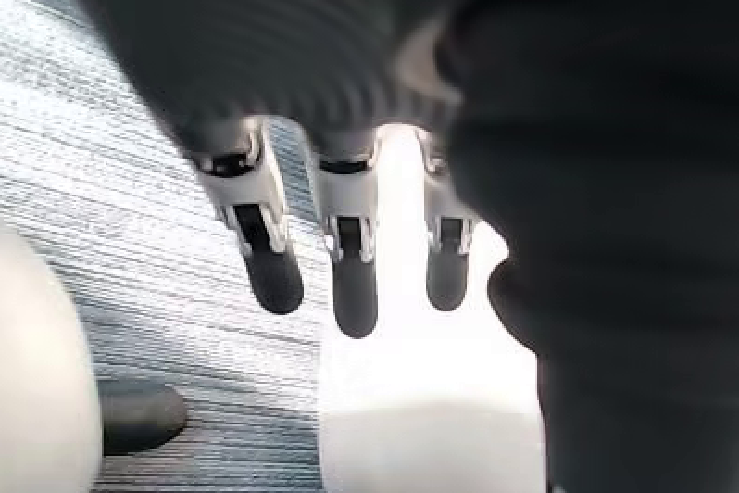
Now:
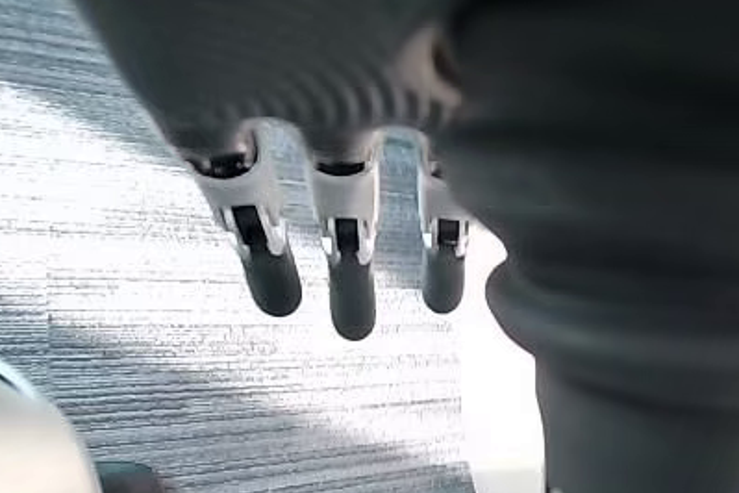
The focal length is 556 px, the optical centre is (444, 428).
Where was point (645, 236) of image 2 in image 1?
on the gripper
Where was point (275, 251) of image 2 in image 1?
on the gripper
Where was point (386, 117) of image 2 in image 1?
on the gripper
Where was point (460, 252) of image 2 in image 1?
on the gripper
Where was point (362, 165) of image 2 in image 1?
on the gripper
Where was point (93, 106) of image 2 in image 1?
out of view
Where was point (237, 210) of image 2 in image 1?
on the gripper
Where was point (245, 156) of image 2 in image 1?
on the gripper
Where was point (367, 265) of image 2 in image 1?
on the gripper
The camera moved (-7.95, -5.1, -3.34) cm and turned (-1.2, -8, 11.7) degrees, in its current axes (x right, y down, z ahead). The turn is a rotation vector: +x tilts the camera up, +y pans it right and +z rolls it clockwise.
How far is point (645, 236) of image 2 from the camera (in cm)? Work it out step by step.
Match in image 1: it moves with the camera, so can't triangulate
Depth ~ 5.2 cm
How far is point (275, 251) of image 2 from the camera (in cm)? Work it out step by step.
Match in image 1: it moves with the camera, so can't triangulate
Depth ~ 15.4 cm
